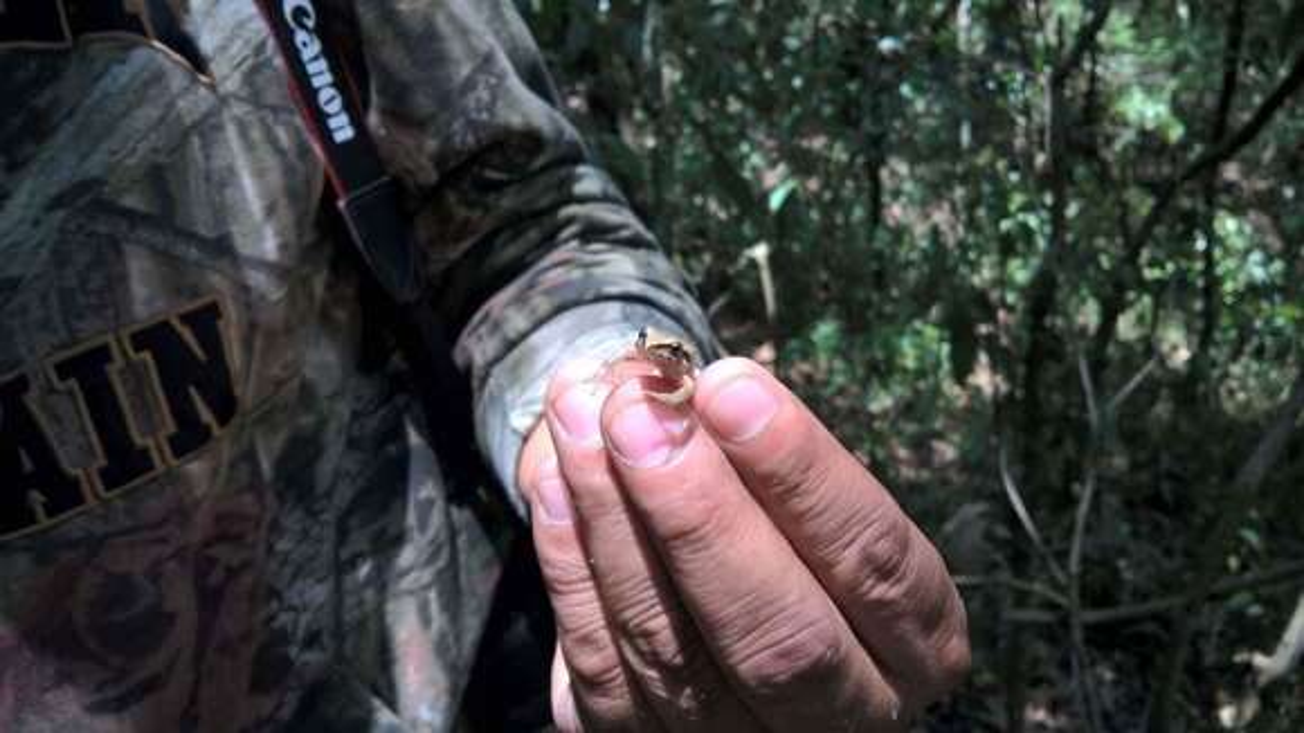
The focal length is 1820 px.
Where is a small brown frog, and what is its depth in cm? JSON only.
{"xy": [664, 365], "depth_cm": 30.6}
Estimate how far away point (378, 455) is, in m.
0.375
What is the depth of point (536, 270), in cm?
38.4
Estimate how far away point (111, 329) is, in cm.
31.7
